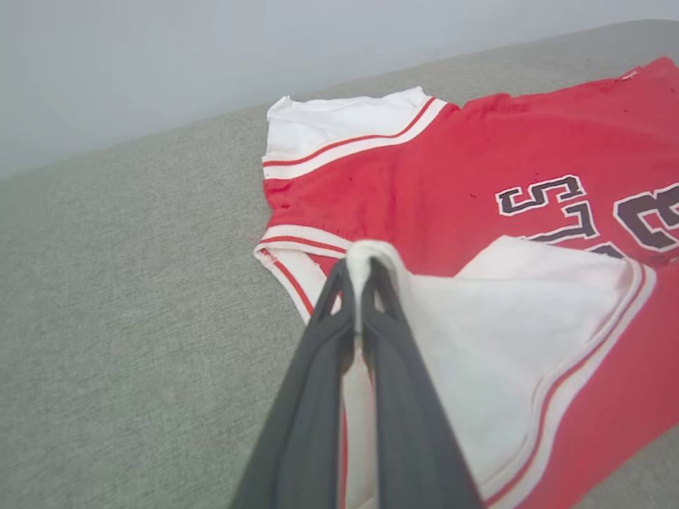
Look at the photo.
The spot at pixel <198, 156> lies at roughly 302 millimetres from the camera.
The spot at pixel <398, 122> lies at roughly 276 millimetres from the camera.
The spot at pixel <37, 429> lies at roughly 178 millimetres from the camera.
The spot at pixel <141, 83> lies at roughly 454 millimetres from the camera.
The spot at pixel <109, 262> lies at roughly 236 millimetres from the camera.
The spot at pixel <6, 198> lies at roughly 301 millimetres from the camera.
